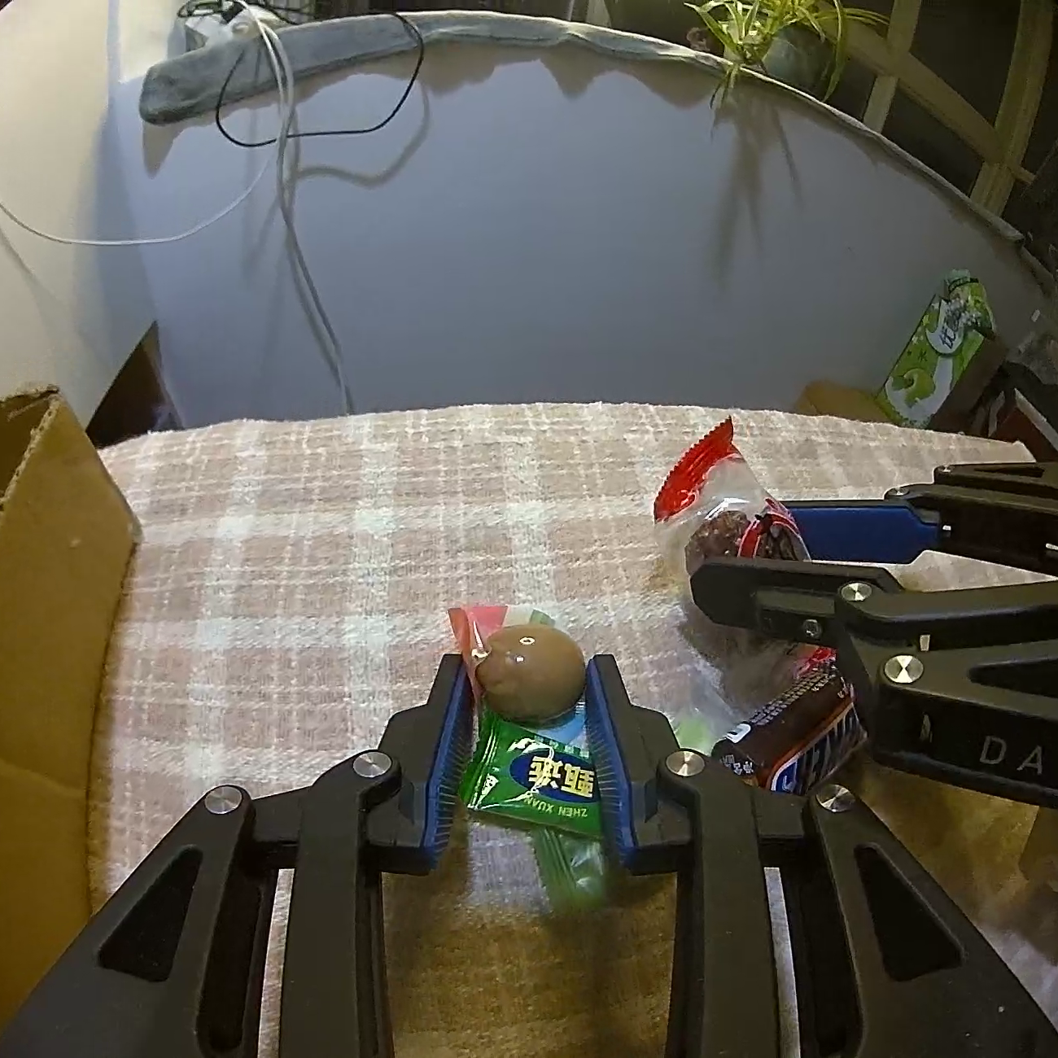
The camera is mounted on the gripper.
(1) Determine whether the brown egg-shaped snack at (533, 671) is narrower than 1 centimeter.
Solution: no
(2) Does the green carton at (941, 349) or the green candy packet at (538, 781) sit farther from the camera?
Solution: The green carton is farther.
